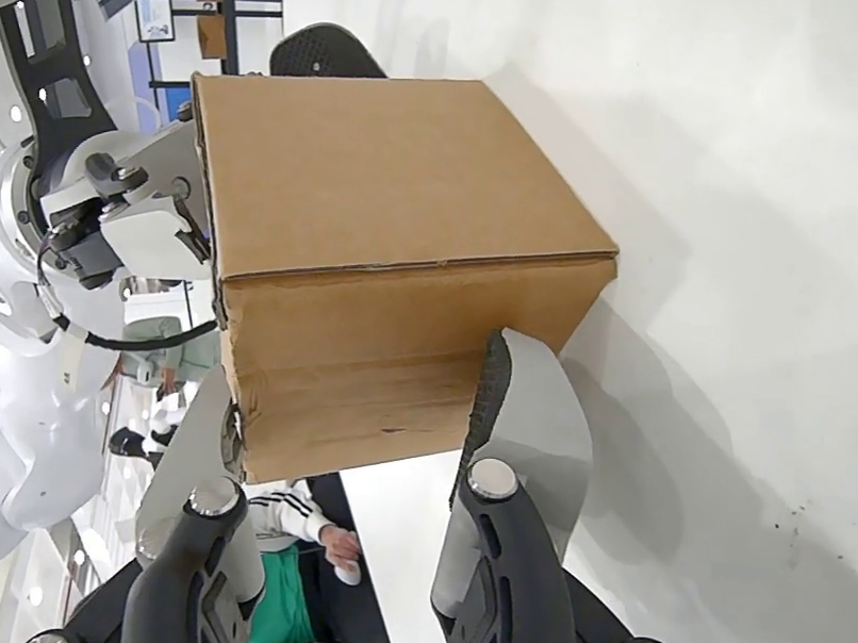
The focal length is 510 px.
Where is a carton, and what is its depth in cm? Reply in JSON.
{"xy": [402, 187], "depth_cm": 10.2}
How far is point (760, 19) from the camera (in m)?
0.066
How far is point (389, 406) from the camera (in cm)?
12.4
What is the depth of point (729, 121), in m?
0.074
